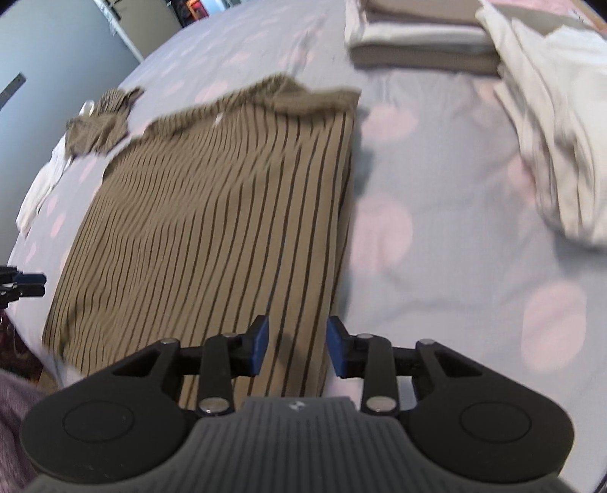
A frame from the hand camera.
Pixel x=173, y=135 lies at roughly 38 centimetres from the camera.
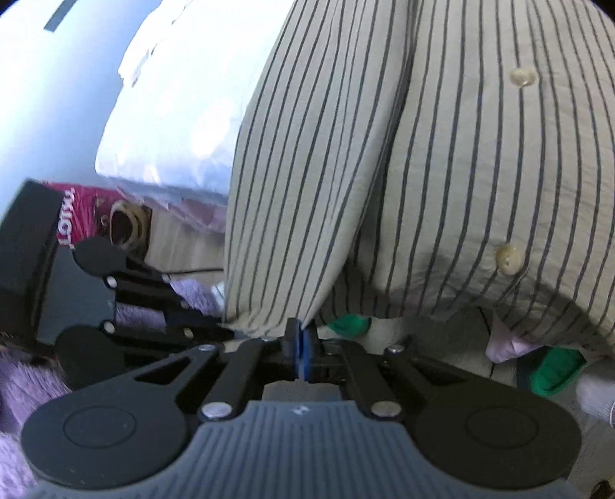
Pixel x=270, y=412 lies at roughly 5 centimetres from the camera.
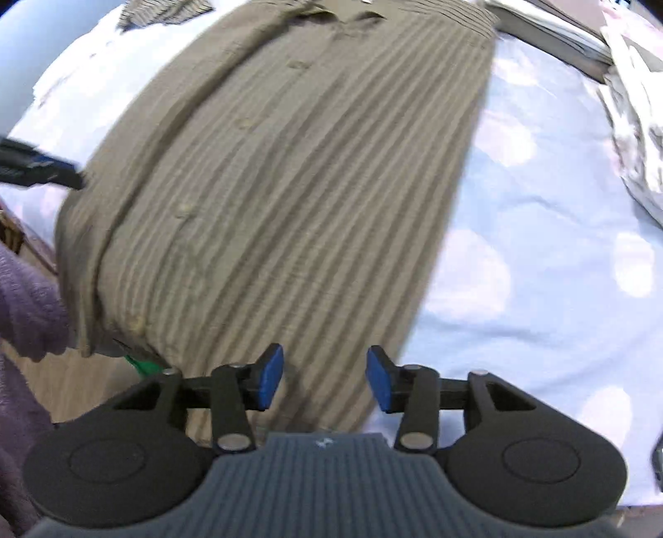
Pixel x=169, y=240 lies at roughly 21 centimetres from the camera.
